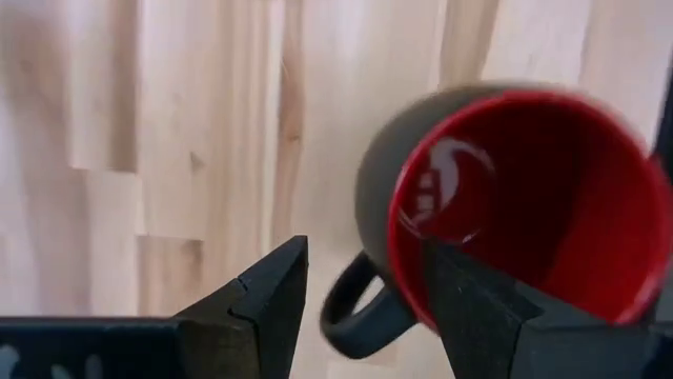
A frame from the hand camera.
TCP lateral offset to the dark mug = Right by 7.7 cm
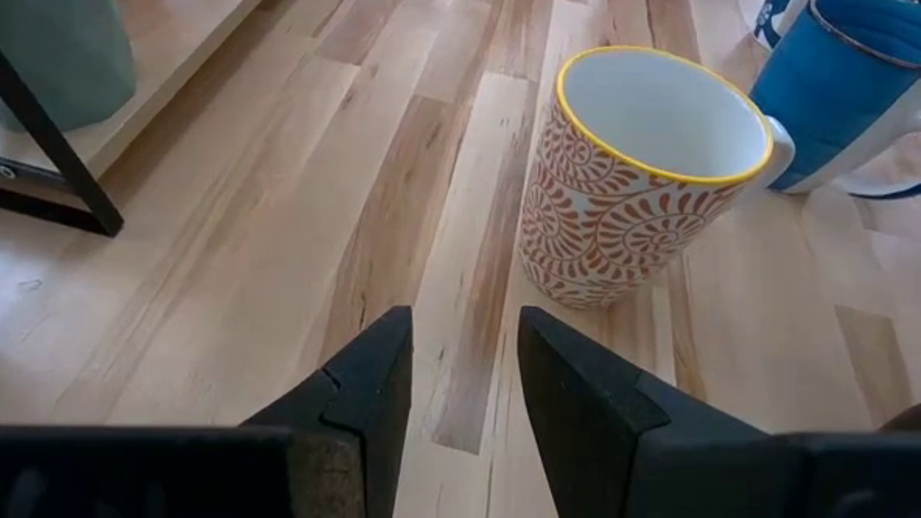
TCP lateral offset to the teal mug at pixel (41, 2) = Left by 16.3 cm
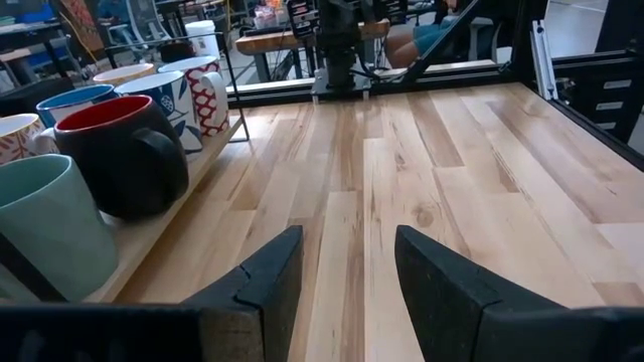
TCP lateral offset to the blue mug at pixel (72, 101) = Left by 29.0 cm
